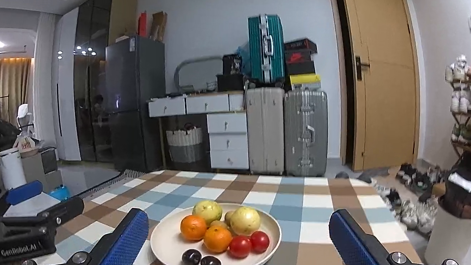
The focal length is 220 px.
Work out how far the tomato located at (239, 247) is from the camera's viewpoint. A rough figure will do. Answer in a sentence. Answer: The scene depth at the tomato located at (239, 247) is 29 centimetres.
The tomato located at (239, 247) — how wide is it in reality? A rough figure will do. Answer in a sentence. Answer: Edge to edge, the tomato located at (239, 247) spans 3 centimetres.
